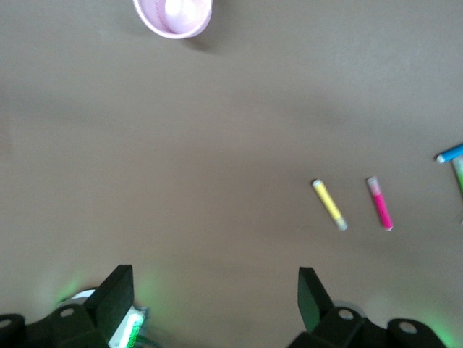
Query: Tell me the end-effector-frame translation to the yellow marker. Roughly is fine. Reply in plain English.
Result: About 171 mm to the right, 12 mm up and 367 mm forward.
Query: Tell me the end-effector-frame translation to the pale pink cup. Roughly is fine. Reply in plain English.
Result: About 79 mm to the left, 269 mm up and 263 mm forward.
